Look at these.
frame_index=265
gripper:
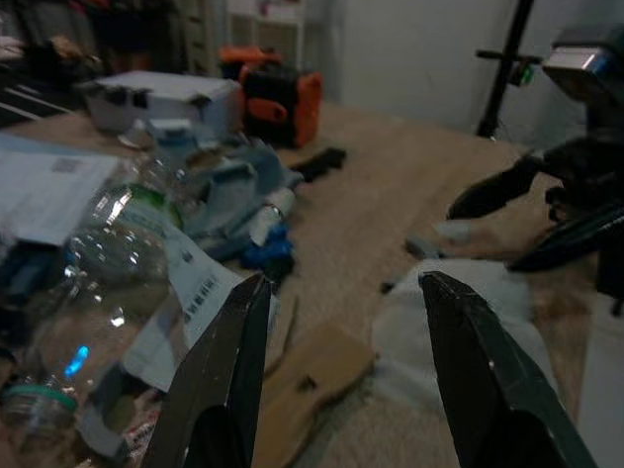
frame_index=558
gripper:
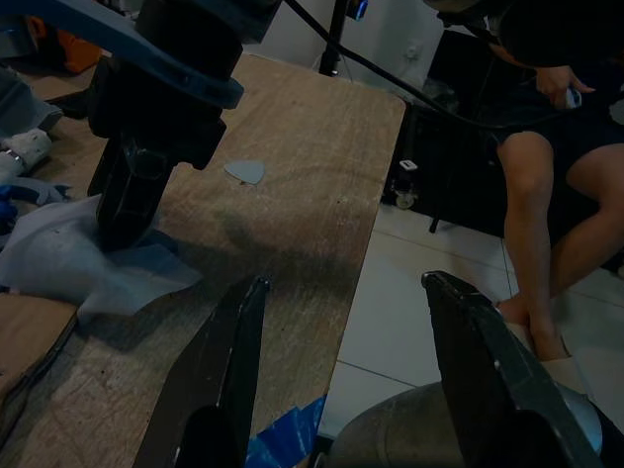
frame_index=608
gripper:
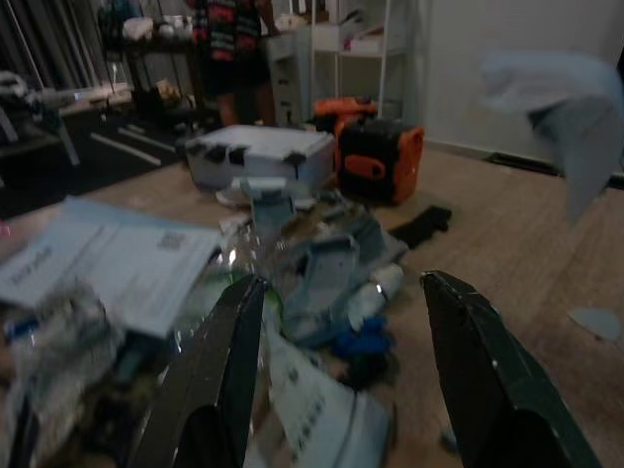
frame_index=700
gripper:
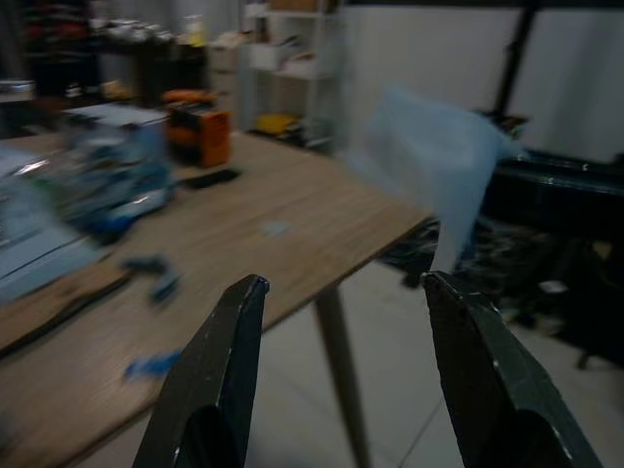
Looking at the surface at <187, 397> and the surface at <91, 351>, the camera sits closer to the surface at <187, 397>.
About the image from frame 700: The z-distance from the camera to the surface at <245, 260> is 0.387 metres.
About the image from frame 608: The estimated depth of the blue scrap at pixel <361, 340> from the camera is 0.274 metres.
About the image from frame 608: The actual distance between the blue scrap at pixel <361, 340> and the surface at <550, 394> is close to 0.212 metres.
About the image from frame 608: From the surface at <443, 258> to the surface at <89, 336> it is 0.285 metres.
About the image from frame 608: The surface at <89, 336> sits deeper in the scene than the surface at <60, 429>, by 0.032 metres.
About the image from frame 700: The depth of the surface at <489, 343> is 0.075 metres.
